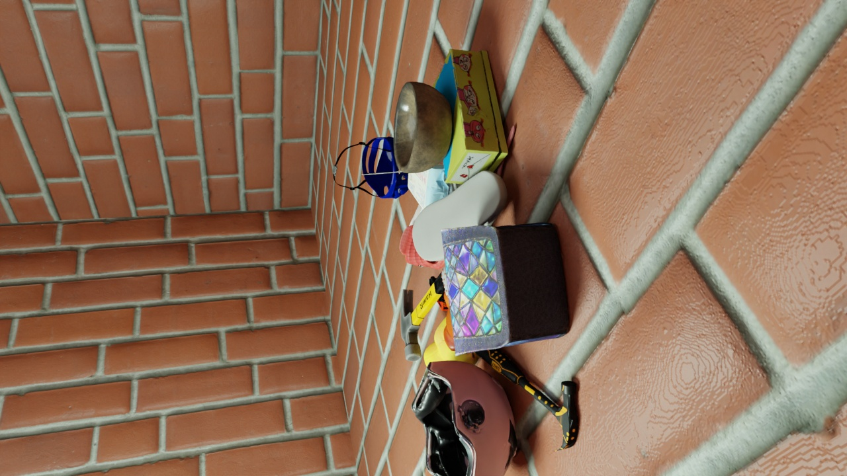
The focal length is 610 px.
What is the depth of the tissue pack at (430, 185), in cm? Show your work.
Edges: (408, 188), (445, 169)
True span: about 8.8 cm
Span in the image = sqrt((445 - 408)^2 + (188 - 169)^2) = 42 px
Distance from the camera = focal length * true span / span in the image = 610 * 8.8 / 42 = 127.8 cm
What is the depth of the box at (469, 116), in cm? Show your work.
Edges: (452, 48), (465, 182)
True span: about 24.2 cm
Span in the image = sqrt((465 - 452)^2 + (182 - 48)^2) = 135 px
Distance from the camera = focal length * true span / span in the image = 610 * 24.2 / 135 = 109.3 cm
